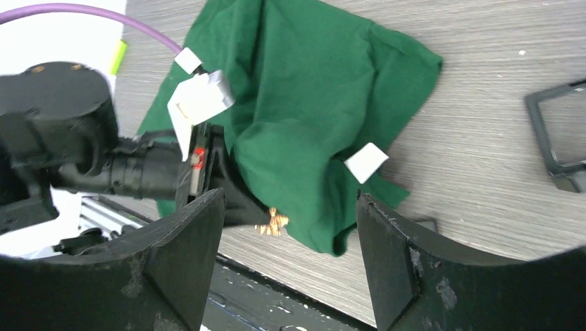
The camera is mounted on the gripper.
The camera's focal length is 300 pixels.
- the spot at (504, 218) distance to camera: 0.260 m.
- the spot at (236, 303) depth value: 0.429 m.
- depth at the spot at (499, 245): 0.261 m.
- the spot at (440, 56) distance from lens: 0.286 m.
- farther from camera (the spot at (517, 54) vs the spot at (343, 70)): The spot at (343, 70).
